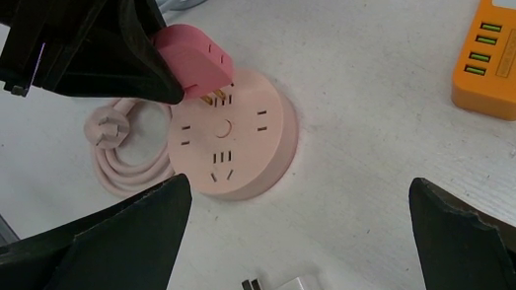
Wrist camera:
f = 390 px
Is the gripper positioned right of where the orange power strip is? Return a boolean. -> False
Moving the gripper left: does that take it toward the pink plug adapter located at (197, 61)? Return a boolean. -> True
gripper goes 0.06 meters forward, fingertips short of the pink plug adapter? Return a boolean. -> True
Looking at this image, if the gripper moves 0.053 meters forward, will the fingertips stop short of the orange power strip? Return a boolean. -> True
